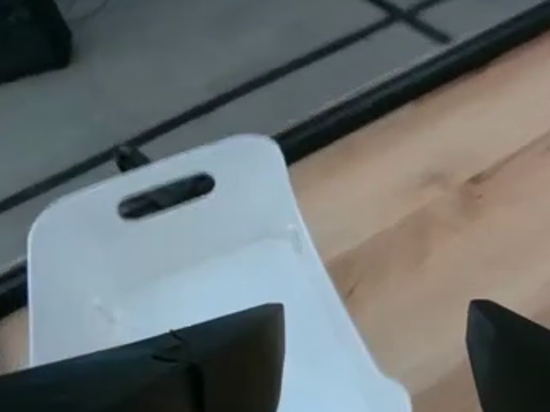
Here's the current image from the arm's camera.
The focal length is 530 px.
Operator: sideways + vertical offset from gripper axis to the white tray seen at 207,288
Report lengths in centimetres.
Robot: You'd move 8.6 cm to the left and 9.2 cm down.
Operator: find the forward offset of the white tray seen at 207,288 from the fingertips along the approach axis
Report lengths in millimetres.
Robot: Around 207 mm forward.
